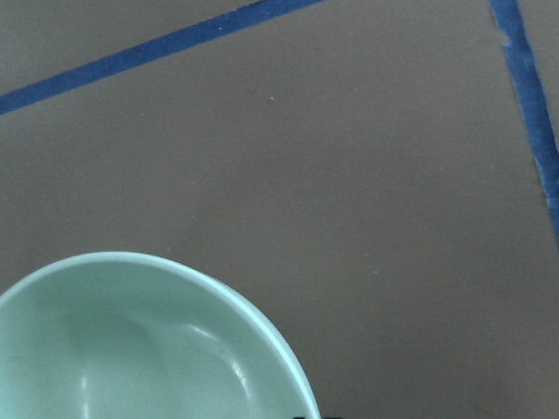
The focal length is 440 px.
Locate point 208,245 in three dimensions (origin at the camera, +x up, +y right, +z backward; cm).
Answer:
(-1.6, -3.2, -20.0)

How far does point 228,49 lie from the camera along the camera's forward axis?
20.0cm

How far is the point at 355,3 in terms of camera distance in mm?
186

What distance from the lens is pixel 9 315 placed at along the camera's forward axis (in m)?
0.178

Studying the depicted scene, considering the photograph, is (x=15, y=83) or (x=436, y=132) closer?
(x=436, y=132)

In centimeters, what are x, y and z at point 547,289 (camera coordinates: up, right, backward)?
(-3.0, 10.0, -16.5)

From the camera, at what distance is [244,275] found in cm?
19.6

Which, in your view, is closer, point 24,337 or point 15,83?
point 24,337

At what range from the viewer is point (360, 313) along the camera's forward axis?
0.599 feet

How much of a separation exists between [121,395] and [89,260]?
63 millimetres

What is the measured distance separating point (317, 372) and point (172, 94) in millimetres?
141

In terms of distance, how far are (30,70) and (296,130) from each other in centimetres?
14.6

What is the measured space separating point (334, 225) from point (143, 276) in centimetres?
8.2

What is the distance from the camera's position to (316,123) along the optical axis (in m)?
0.189

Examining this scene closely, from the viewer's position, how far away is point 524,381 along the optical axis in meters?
0.166

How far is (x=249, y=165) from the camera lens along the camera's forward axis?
0.196 meters

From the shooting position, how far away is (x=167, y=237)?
0.206 m

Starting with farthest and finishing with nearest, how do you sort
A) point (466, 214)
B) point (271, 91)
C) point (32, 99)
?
point (32, 99) → point (271, 91) → point (466, 214)

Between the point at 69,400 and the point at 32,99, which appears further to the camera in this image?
the point at 32,99

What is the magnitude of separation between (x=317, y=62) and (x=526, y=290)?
0.123 metres

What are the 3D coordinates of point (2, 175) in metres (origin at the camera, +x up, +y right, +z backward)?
(0.018, -0.145, -0.231)

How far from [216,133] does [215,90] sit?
0.020 metres

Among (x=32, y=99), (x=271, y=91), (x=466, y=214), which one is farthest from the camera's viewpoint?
(x=32, y=99)
